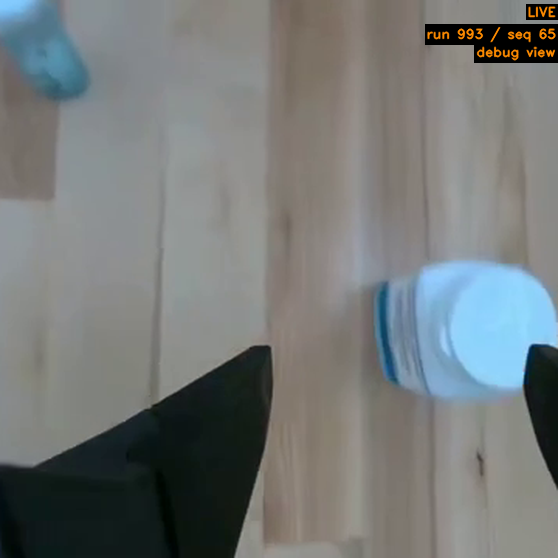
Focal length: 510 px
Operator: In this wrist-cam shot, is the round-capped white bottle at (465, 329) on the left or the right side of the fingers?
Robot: right
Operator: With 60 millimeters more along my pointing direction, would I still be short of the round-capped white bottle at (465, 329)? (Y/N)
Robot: N
